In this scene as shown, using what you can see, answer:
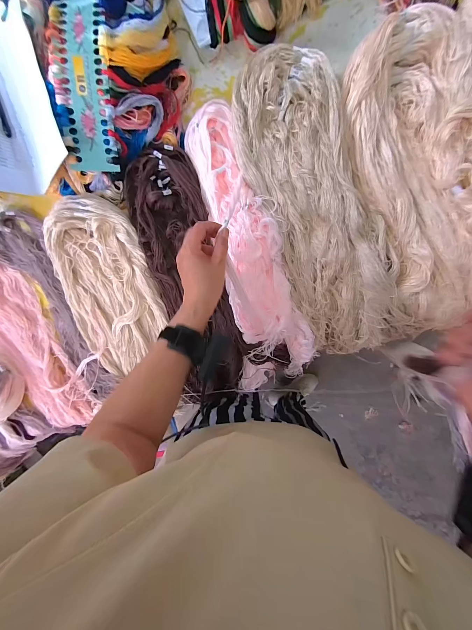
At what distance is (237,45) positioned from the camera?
1.583 feet

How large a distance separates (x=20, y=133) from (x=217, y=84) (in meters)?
0.361

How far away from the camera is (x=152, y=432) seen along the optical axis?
12.27 inches

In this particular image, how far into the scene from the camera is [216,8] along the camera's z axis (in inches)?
17.13

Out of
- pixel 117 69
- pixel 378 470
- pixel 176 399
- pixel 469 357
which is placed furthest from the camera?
pixel 378 470

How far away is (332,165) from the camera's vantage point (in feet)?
1.411

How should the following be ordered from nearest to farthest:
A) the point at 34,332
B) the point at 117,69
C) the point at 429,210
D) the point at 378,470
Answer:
the point at 117,69 → the point at 429,210 → the point at 34,332 → the point at 378,470

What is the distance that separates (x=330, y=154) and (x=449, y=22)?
0.247m

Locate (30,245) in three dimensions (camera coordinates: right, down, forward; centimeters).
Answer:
(-39.8, -13.5, 51.2)

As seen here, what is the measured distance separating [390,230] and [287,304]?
0.216 m

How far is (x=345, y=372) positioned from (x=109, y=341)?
1147mm

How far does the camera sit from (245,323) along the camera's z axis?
1.584 ft

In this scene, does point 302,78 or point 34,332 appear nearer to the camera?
point 302,78

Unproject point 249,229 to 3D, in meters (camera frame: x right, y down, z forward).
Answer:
(0.024, -0.149, 0.458)

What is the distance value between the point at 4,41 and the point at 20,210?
11.03 inches

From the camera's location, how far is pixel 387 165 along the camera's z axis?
43.8 centimetres

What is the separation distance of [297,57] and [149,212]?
35.2cm

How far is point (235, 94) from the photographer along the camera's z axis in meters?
0.443

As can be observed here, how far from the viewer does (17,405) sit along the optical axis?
0.547 meters

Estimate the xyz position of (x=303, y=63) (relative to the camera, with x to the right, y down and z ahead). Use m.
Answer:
(0.111, -0.412, 0.434)

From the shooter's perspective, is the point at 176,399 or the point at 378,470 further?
the point at 378,470

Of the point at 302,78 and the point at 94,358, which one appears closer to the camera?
the point at 302,78

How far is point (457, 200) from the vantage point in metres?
0.457
